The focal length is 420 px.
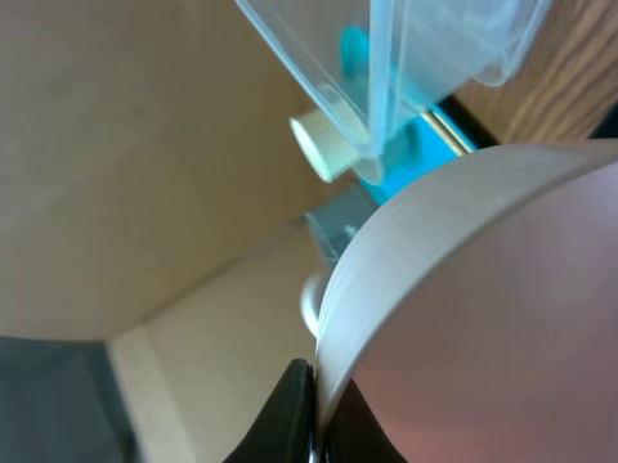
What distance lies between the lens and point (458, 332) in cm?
12.9

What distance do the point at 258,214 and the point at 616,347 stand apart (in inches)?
38.35

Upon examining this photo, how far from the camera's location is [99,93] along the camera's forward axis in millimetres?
527

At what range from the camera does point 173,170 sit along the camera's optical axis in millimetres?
731

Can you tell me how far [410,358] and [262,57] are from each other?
1.969ft

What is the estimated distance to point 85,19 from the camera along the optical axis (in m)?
0.448

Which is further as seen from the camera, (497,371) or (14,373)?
(14,373)

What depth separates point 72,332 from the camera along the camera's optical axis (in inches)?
40.14

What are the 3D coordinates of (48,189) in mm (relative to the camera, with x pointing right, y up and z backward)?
(-376, 61, -604)

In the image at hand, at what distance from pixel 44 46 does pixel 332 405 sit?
0.526 metres

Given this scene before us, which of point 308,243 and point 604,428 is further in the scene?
point 308,243

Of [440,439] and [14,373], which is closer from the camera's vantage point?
[440,439]

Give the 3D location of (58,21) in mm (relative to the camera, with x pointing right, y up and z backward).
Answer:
(-261, 220, -435)

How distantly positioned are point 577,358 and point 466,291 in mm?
44

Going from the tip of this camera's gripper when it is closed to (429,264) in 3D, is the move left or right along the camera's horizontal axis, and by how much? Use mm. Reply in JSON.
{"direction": "right", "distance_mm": 18}

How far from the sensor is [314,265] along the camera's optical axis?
4.277ft

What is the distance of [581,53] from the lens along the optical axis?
199 millimetres

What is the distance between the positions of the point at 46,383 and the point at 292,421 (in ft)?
11.402

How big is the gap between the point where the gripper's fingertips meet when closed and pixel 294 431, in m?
0.033

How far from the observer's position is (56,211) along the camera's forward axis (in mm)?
648

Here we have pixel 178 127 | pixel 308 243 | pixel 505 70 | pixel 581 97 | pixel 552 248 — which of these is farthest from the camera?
pixel 308 243

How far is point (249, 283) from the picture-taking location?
1.309m

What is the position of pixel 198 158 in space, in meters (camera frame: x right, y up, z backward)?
(-0.195, 0.130, -0.747)

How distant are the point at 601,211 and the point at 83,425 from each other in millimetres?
3519

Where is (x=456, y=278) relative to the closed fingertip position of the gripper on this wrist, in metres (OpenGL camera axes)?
(0.042, 0.021, -0.028)

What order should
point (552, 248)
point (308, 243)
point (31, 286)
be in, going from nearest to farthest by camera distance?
point (552, 248) < point (31, 286) < point (308, 243)

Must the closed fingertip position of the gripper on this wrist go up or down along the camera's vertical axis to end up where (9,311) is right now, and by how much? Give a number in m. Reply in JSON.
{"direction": "down", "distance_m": 0.118}
